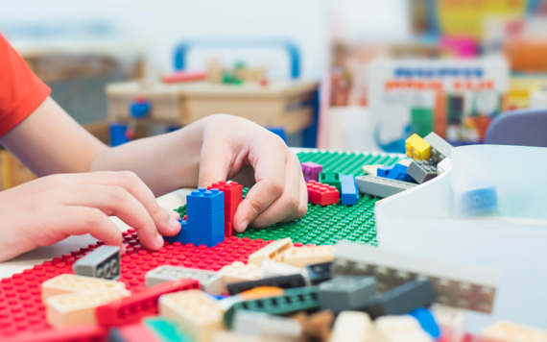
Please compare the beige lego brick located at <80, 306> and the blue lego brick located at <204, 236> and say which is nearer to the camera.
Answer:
the beige lego brick
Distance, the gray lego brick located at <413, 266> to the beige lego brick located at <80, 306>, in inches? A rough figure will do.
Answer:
It comes to 5 in.
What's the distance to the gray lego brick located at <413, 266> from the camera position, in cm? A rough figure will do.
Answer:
Its depth is about 31 cm.
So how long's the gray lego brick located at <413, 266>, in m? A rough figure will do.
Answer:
Somewhere around 0.06 m.
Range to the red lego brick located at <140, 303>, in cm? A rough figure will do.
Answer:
The camera is 32 cm from the red lego brick located at <140, 303>.
